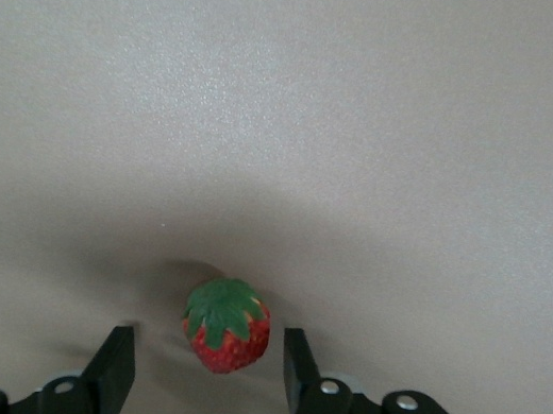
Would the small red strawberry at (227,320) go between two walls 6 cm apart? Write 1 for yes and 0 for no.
1
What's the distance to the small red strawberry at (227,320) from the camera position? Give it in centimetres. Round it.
14 cm
